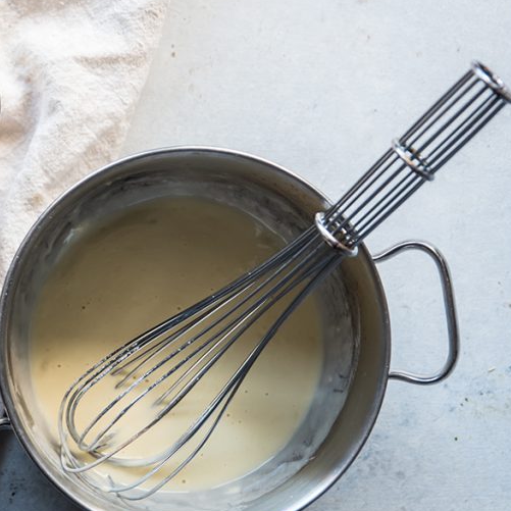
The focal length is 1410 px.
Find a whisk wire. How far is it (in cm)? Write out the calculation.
Location: (250, 303)
Edge pixels: (70, 472), (500, 81)
Apparent size = sqrt((500 - 70)^2 + (472 - 81)^2) = 581 px
True size ≈ 28.3 cm
Depth = focal length * true size / apparent size = 1410 * 28.3 / 581 = 68.7 cm
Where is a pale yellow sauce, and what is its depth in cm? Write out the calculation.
Location: (148, 295)
Edge pixels: (75, 243), (290, 437)
Apparent size = sqrt((290 - 75)^2 + (437 - 243)^2) = 290 px
True size ≈ 14.6 cm
Depth = focal length * true size / apparent size = 1410 * 14.6 / 290 = 71.0 cm
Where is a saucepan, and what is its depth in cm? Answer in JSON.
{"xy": [335, 301], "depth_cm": 70.7}
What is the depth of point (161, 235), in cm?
71.8
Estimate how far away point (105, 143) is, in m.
0.72
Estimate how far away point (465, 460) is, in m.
0.75
